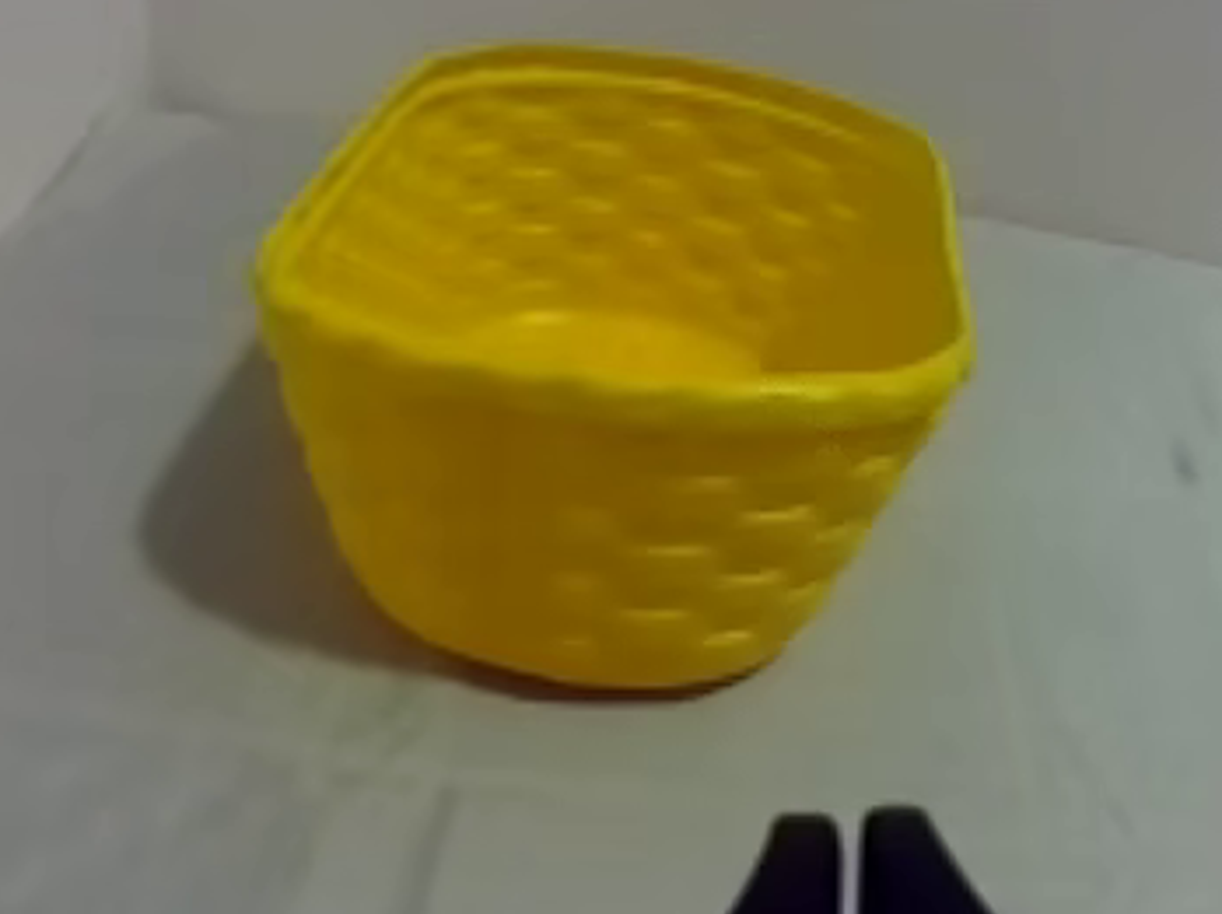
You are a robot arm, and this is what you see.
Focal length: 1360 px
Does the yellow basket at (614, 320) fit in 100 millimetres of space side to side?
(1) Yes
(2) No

(2) No

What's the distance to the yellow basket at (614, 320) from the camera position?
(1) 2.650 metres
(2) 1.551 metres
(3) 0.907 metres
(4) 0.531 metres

(4) 0.531 metres

